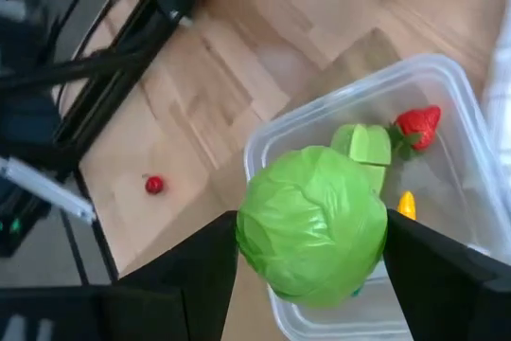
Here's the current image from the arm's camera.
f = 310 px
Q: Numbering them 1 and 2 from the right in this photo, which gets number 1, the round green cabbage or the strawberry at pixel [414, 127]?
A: the strawberry
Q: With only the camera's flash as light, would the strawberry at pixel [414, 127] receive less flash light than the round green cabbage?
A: yes
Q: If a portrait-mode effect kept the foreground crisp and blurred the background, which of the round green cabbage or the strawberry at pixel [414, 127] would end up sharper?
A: the round green cabbage
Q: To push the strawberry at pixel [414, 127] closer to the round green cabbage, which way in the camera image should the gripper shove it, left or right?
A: left
